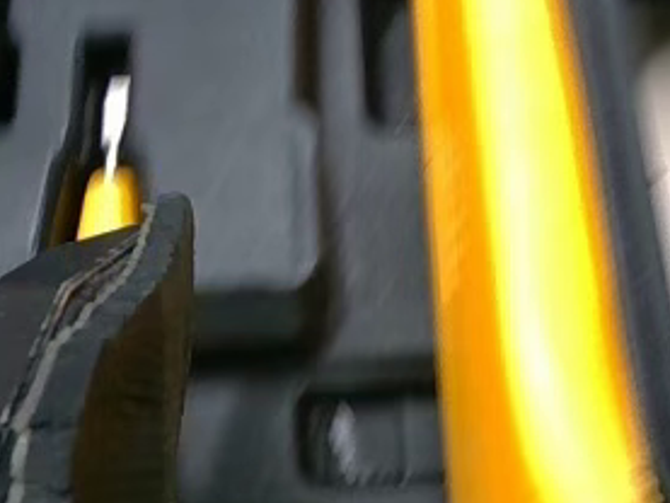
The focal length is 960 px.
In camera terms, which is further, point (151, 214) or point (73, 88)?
point (73, 88)

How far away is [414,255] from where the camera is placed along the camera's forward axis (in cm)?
12.6

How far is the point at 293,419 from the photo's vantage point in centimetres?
12.1

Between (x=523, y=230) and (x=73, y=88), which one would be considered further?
(x=73, y=88)

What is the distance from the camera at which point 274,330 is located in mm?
121

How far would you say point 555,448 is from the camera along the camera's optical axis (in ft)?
0.27

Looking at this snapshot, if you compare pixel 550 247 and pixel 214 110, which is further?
pixel 214 110

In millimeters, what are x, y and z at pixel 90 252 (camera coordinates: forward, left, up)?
(89, 22, 0)

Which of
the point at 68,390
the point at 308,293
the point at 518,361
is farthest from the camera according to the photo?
the point at 308,293

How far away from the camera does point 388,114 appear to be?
0.14 meters

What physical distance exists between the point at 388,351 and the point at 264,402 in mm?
17

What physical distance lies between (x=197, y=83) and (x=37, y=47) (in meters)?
0.02

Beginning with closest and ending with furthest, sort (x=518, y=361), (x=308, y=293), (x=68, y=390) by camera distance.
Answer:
1. (x=68, y=390)
2. (x=518, y=361)
3. (x=308, y=293)

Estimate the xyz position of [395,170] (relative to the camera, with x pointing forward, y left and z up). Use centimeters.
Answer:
(13.1, -0.8, 1.1)

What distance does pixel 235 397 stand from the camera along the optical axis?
12.2 cm

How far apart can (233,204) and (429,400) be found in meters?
0.04

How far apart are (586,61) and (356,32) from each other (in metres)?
0.04

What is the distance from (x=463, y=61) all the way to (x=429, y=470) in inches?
2.01

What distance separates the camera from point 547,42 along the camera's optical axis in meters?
0.11

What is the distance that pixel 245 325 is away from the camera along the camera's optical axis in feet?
0.40

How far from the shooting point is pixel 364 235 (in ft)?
0.42

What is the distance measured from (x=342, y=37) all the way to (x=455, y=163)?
38 mm

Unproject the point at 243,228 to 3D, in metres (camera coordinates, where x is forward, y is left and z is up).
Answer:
(0.121, 0.012, 0.003)
